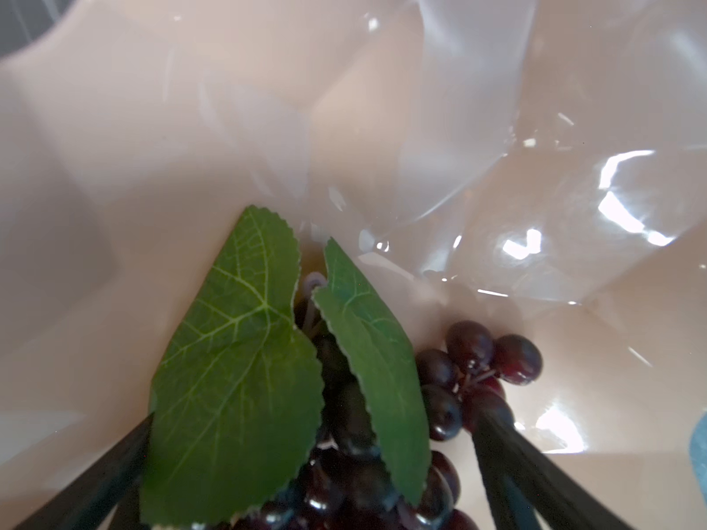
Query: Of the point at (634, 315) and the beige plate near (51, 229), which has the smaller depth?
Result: beige plate near (51, 229)
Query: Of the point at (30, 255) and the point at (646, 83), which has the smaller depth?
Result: point at (30, 255)
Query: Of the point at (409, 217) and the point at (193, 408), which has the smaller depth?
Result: point at (193, 408)
